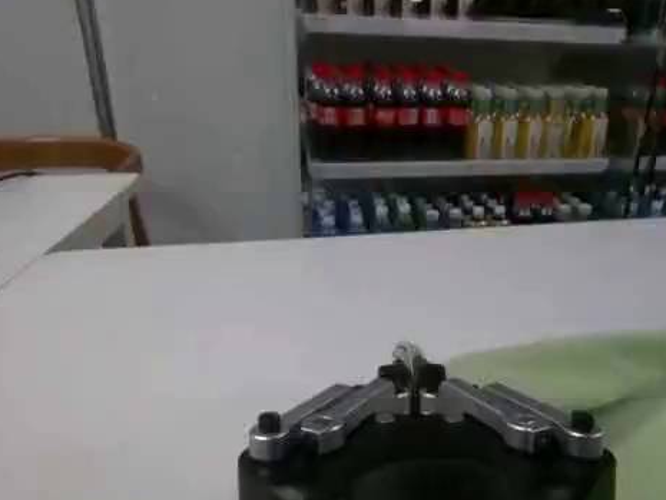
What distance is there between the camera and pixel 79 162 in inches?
57.76

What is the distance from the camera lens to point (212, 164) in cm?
180.0

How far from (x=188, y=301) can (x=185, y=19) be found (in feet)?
4.907

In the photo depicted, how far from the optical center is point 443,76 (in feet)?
4.112

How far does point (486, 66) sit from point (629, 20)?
454 mm

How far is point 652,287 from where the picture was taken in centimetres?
41.4

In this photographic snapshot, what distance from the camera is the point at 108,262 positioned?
503 millimetres

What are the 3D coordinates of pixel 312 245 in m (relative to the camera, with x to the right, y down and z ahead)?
(-0.021, -0.005, 0.533)

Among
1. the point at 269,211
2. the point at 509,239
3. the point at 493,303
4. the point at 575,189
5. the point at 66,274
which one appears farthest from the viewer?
the point at 269,211

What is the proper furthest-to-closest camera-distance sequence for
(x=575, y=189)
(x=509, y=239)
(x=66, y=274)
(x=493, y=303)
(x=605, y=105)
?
(x=575, y=189) > (x=605, y=105) > (x=509, y=239) > (x=66, y=274) > (x=493, y=303)

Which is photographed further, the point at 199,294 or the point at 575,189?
the point at 575,189

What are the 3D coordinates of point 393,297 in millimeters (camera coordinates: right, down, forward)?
(54, 42, 413)

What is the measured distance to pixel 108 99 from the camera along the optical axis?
1.690 meters

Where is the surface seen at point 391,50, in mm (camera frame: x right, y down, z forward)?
(191, -639, 1509)

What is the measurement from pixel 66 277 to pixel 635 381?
0.486 meters

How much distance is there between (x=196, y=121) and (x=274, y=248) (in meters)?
1.358

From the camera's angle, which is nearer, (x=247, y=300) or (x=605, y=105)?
(x=247, y=300)

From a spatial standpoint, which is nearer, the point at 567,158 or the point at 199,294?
the point at 199,294

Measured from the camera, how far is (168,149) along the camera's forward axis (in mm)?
1772

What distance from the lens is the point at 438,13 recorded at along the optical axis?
119.8 cm

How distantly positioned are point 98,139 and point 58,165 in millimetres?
139

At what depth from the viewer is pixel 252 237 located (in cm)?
191.5

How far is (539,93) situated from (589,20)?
10.10 inches
